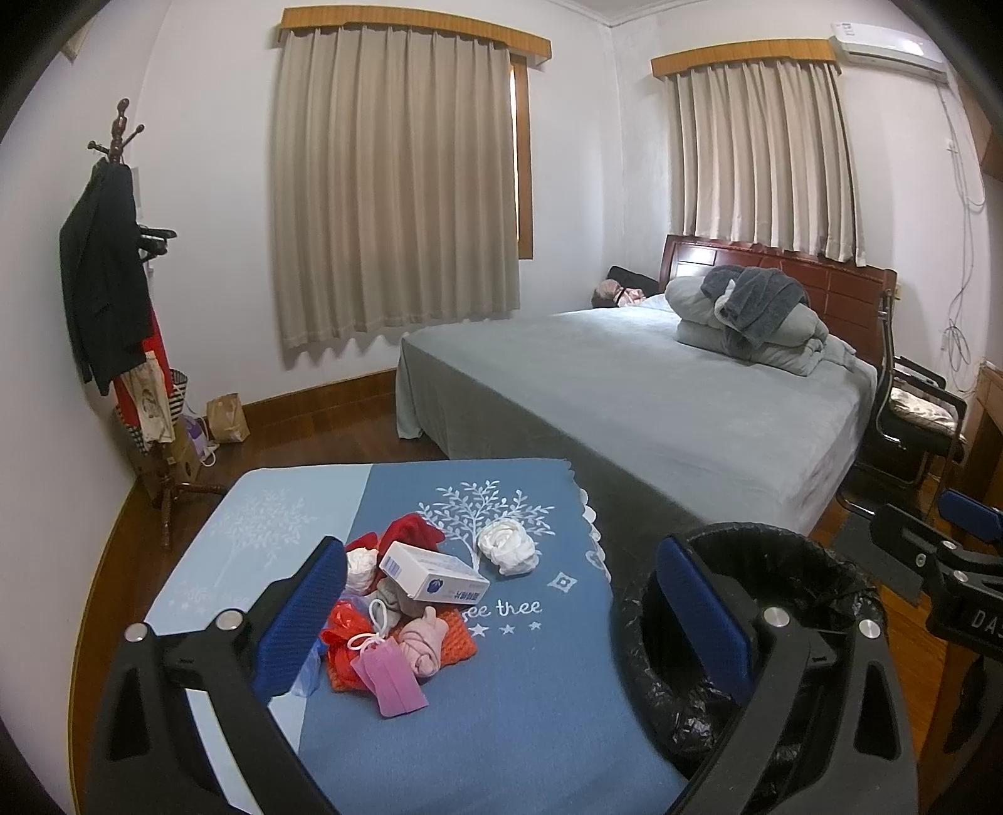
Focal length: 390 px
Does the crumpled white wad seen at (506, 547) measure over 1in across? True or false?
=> True
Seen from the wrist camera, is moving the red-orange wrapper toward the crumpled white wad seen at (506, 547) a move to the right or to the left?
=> Right
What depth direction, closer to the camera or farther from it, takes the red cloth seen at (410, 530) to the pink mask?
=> Closer
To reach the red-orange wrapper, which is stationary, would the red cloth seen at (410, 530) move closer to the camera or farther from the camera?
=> Closer
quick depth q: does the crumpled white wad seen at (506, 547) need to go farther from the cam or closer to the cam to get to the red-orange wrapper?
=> Closer
